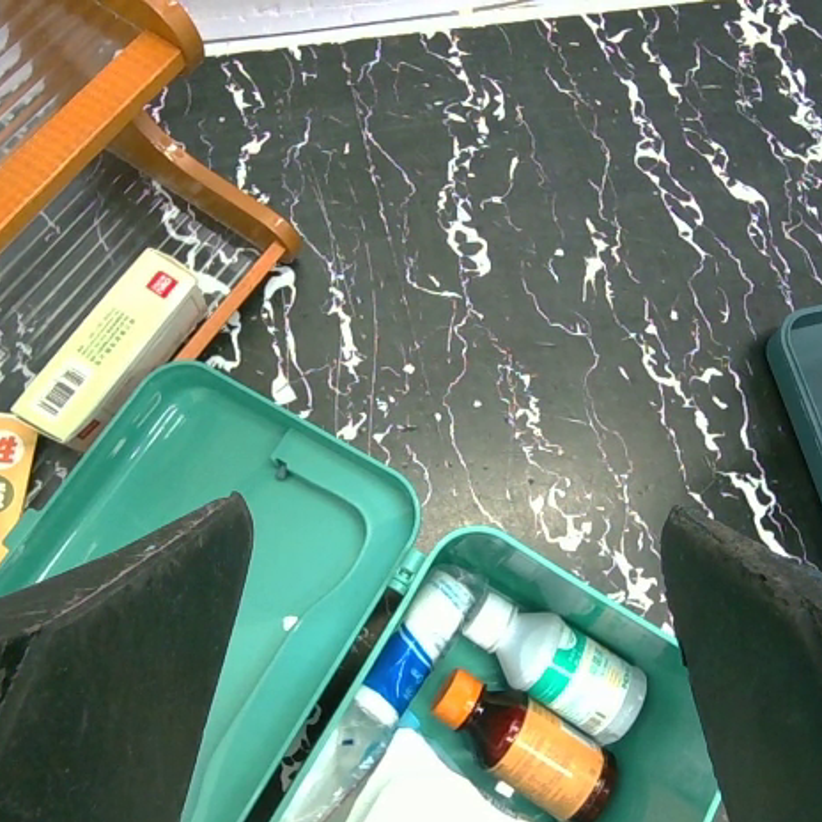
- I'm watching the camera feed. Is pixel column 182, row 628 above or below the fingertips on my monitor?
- Below.
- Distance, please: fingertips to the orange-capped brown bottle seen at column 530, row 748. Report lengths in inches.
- Approx. 9.8 in.
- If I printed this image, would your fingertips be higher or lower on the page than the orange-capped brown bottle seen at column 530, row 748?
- Higher.
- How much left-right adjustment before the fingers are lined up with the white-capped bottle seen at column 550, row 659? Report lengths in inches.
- Right by 1.9 in.
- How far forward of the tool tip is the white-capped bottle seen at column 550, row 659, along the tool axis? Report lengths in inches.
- Approx. 2.4 in.
